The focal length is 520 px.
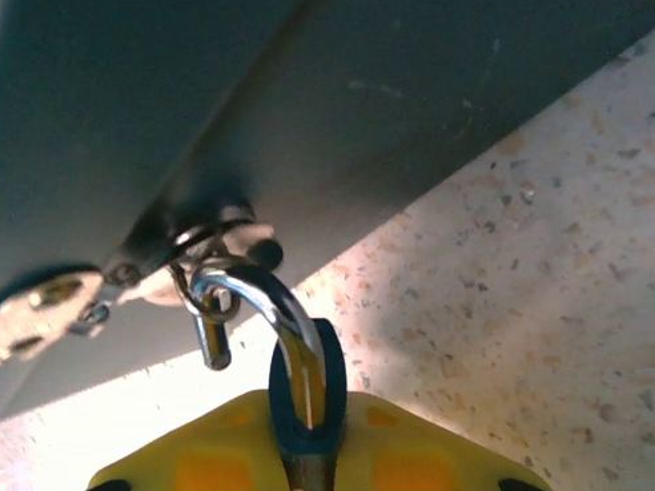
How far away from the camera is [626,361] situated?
0.075 m

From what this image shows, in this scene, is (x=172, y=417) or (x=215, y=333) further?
(x=172, y=417)

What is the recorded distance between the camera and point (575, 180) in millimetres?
76

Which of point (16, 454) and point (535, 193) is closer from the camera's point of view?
point (535, 193)

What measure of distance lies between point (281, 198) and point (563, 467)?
0.062 metres

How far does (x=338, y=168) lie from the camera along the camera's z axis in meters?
0.068

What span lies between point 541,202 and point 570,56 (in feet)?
0.074

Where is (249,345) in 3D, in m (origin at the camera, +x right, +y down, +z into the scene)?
(-0.020, 0.026, 0.136)

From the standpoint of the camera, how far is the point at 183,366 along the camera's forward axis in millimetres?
162

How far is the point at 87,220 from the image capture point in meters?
0.052

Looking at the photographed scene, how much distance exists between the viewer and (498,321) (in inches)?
3.45

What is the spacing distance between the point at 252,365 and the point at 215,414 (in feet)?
0.178

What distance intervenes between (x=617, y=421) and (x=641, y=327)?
0.049ft

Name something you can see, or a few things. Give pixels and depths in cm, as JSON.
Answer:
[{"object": "padlock", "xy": [306, 391], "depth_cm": 7.0}]

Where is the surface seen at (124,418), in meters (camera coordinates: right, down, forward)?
(-0.078, 0.067, 0.199)

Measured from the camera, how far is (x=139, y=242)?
0.201ft

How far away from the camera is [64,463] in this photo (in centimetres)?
26.0
